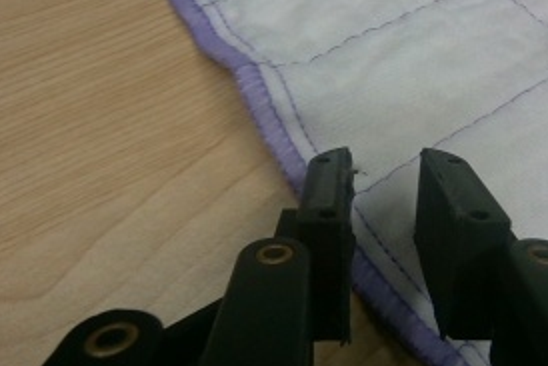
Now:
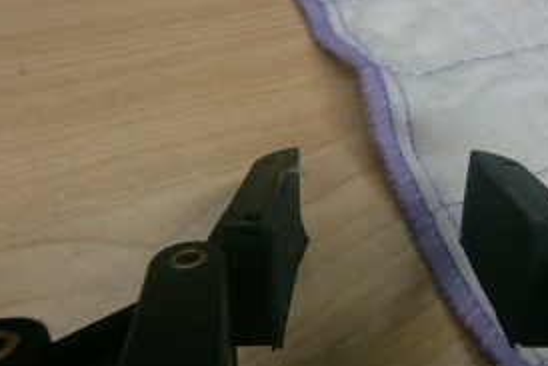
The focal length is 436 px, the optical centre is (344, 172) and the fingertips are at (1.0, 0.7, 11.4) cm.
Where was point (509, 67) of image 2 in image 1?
[403, 31]
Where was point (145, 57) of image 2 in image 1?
[14, 99]
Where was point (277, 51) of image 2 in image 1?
[151, 63]
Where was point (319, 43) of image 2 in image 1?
[199, 50]
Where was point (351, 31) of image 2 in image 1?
[235, 30]
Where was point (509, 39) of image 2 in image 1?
[402, 0]
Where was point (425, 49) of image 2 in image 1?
[313, 31]
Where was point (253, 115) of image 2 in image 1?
[130, 136]
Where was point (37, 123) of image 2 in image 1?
out of view
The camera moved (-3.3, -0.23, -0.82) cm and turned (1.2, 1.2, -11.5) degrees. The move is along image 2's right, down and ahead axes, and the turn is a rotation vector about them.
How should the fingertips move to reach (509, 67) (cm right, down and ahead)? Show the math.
Same point in image 1: (403, 31)
Lens distortion: small
Corrected for the turn = (403, 31) rotated by (-1.2, -1.2, 11.5) degrees = (419, 55)
Parallax in x = 419 - 509 = -90 px
Pixels from centre = 419 - 344 = 75 px
Depth = (focal length * move right - pixels from centre * move ahead) / parallax = (436 * (-3.3) - 75 * (-0.82)) / (-90) = (-1438.8 - (-61.5)) / (-90) = -1377.3 / (-90) = 15.3 cm
Right of the camera = (x - centre x) * depth / focal length = (509 - 344) * 15.3 / 436 = 5.8 cm
Down from the camera = (y - centre y) * depth / focal length = (67 - 172) * 15.3 / 436 = -3.7 cm
Offset = (right, down, depth) - fingertips = (5.8, -3.7, 15.3) - (1.0, 0.7, 11.4) = (4.8, -4.4, 3.9) cm
Is that point where the fingertips would close? no
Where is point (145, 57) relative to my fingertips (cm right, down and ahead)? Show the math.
Same point in image 1: (14, 99)
Lens distortion: small
Corrected for the turn = (14, 99) rotated by (-1.2, -1.2, 11.5) degrees = (22, 41)
Parallax in x = 22 - 145 = -123 px
Pixels from centre = 22 - 344 = -322 px
Depth = (focal length * move right - pixels from centre * move ahead) / parallax = (436 * (-3.3) - (-322) * (-0.82)) / (-123) = (-1438.8 - 264.04) / (-123) = -1702.84 / (-123) = 13.8 cm
Right of the camera = (x - centre x) * depth / focal length = (145 - 344) * 13.8 / 436 = -6.3 cm
Down from the camera = (y - centre y) * depth / focal length = (57 - 172) * 13.8 / 436 = -3.6 cm
Offset = (right, down, depth) - fingertips = (-6.3, -3.6, 13.8) - (1.0, 0.7, 11.4) = (-7.3, -4.3, 2.4) cm
Is that point where the fingertips would close? no
